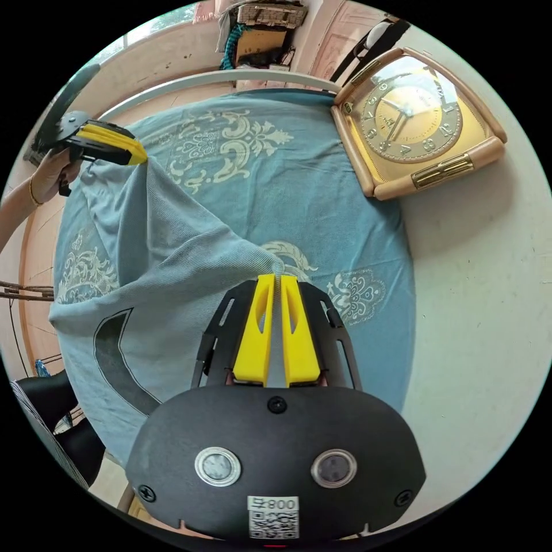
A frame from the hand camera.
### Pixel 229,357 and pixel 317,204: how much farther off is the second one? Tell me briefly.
Just about 25.5cm.

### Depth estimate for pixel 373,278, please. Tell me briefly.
Around 32.9cm.

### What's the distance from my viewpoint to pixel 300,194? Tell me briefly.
Looks like 31.4cm.

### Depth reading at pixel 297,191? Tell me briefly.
About 31.4cm from the camera.

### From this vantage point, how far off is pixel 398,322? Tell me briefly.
Around 33.7cm.

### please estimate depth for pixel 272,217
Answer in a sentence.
The camera is 30.3cm from pixel 272,217.

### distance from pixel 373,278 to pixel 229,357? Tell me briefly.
roughly 35.7cm

